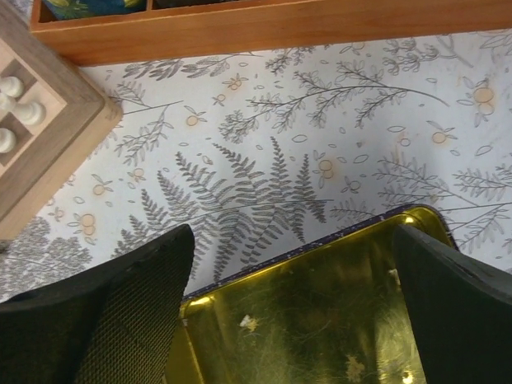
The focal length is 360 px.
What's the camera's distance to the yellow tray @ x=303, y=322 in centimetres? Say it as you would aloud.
twenty-three centimetres

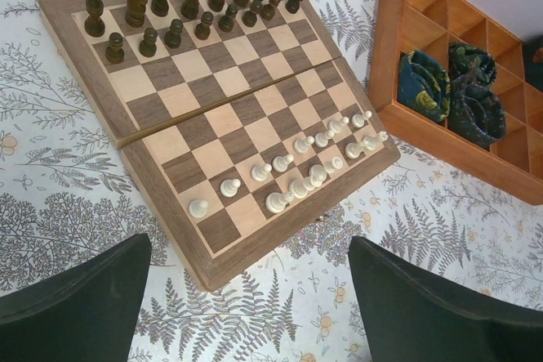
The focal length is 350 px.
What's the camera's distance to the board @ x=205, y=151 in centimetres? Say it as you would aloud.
thirty-two centimetres

